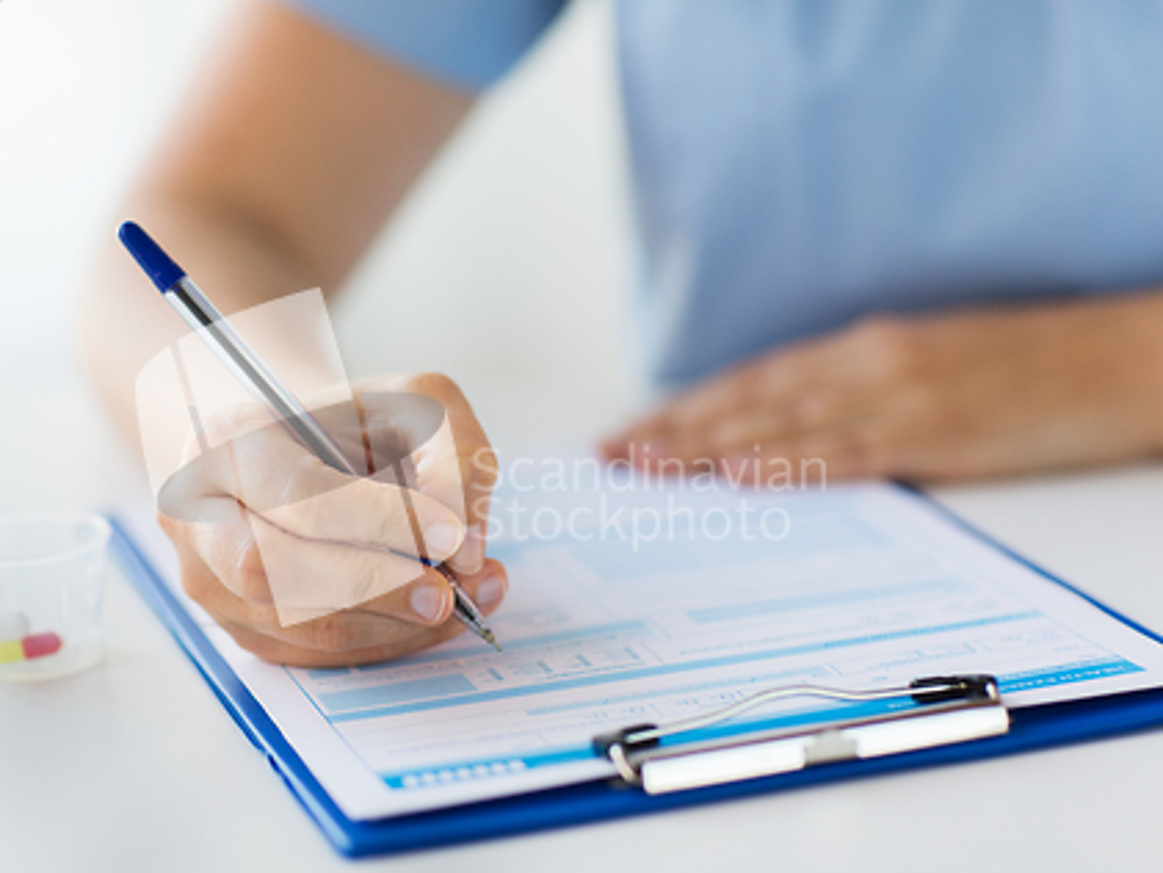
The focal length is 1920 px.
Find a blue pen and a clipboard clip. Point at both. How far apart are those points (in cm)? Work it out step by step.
Blue pen: at (263, 382), depth ≈ 46.9 cm
Clipboard clip: at (808, 747), depth ≈ 42.9 cm
Gap across the image ≈ 15.1 cm
Depth gap = 46.9 - 42.9 = 4.0 cm
Distance = sqrt(gap across the image^2 + depth gap^2) = sqrt(15.1^2 + 4.0^2) = 15.6 cm
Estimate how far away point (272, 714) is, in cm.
45.7
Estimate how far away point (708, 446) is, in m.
0.66
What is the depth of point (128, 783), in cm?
44.1
